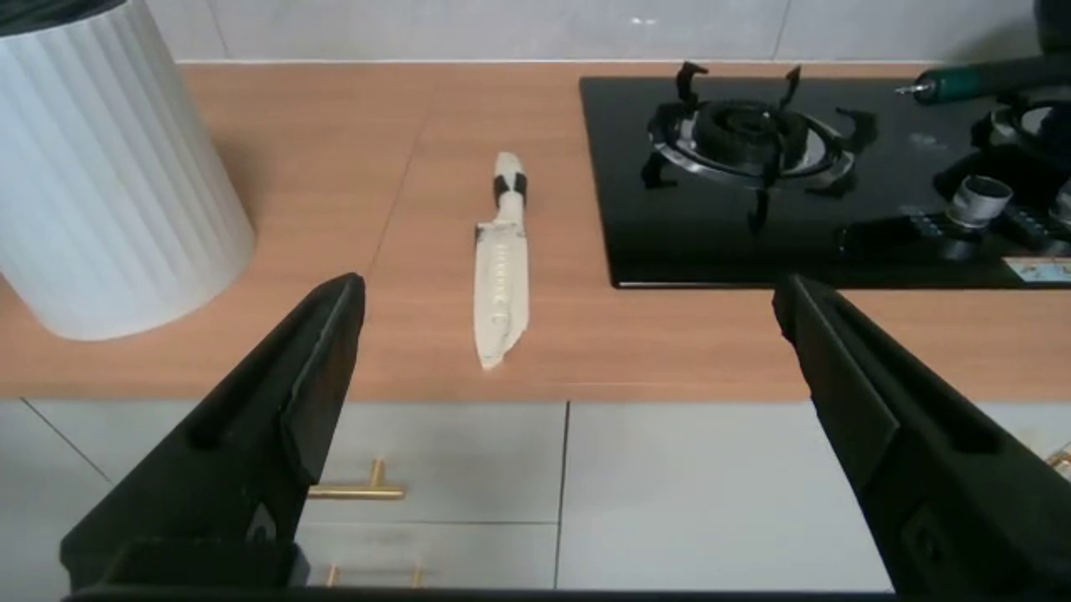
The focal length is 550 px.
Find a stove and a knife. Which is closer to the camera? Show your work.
Stove: at (804, 234), depth ~ 49.0 cm
Knife: at (501, 286), depth ~ 41.6 cm
Depths: 41.6 < 49.0
Closer: knife
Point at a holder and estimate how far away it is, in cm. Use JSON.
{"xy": [109, 168], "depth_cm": 33.3}
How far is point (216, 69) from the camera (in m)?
0.728
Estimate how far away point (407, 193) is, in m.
0.522
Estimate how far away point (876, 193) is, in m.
0.537
